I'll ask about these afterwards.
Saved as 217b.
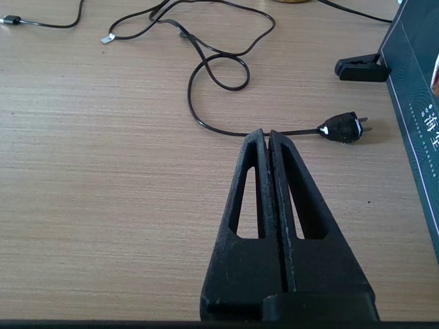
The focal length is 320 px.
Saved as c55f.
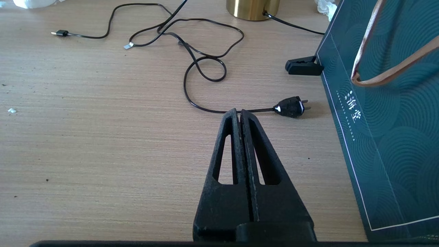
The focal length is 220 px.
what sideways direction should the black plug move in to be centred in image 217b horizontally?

Left

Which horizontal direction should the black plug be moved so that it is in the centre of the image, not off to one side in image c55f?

Right

